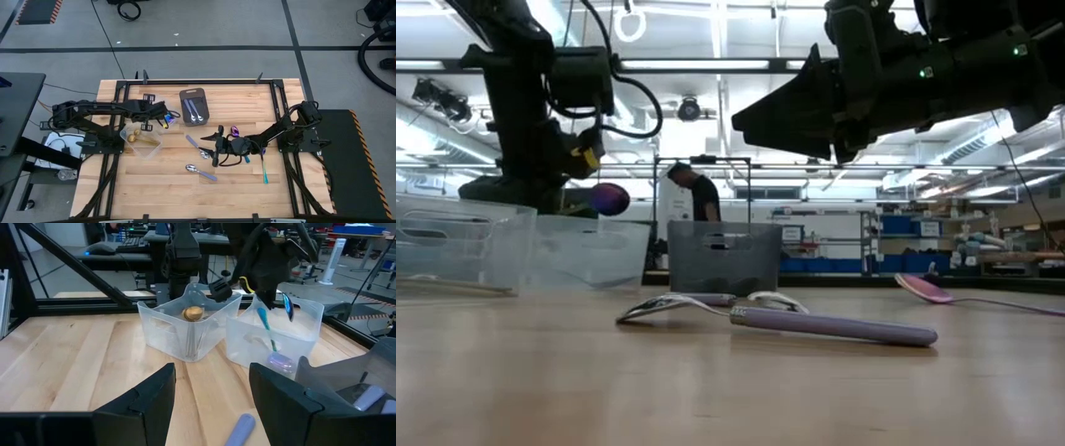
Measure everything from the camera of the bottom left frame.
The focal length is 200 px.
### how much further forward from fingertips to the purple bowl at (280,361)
0.168 metres

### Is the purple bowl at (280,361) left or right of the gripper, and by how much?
right 0.113 metres

